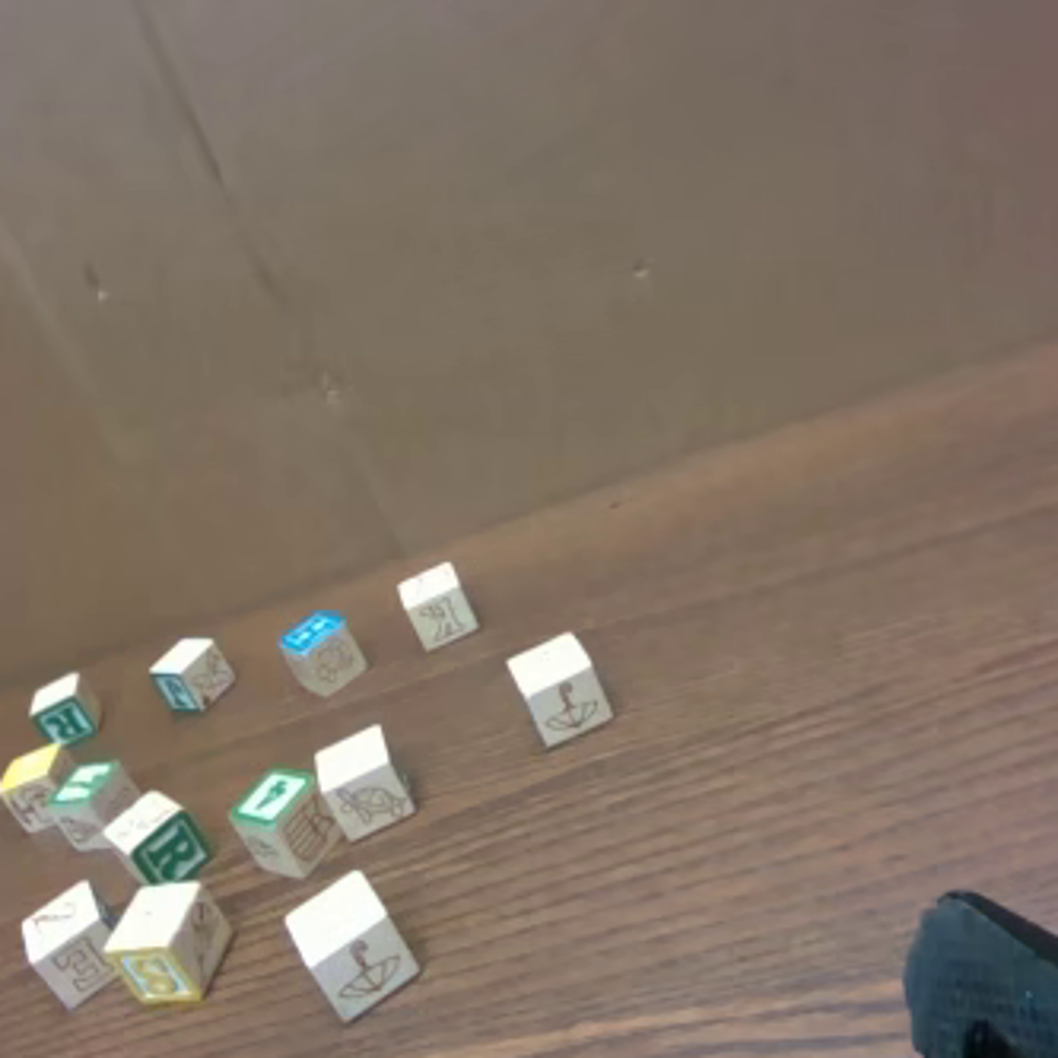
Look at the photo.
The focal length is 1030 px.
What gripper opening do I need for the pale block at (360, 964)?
2.9 centimetres
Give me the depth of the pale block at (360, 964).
33.3 centimetres
